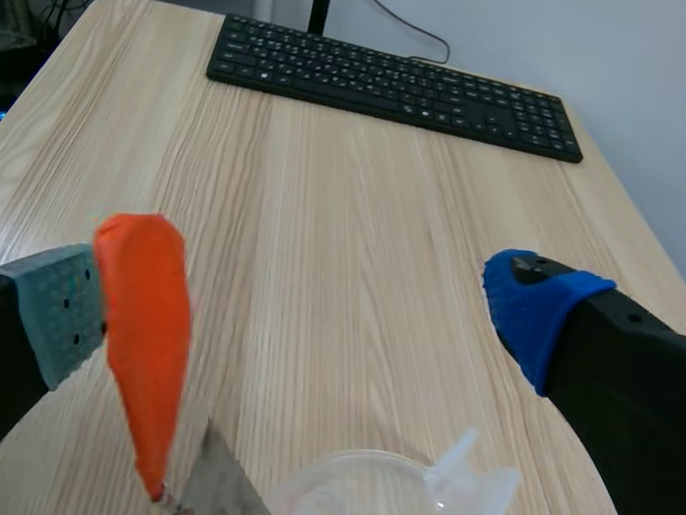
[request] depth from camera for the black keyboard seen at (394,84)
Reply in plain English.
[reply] The estimated depth of the black keyboard seen at (394,84) from the camera is 19.3 in.
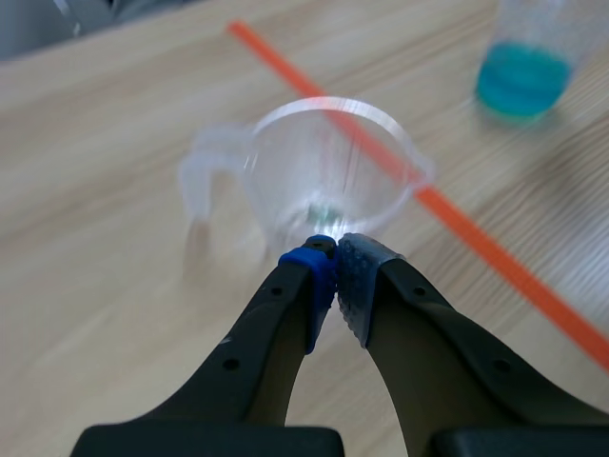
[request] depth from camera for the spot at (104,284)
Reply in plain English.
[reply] The estimated depth of the spot at (104,284) from the camera is 9.9 in.
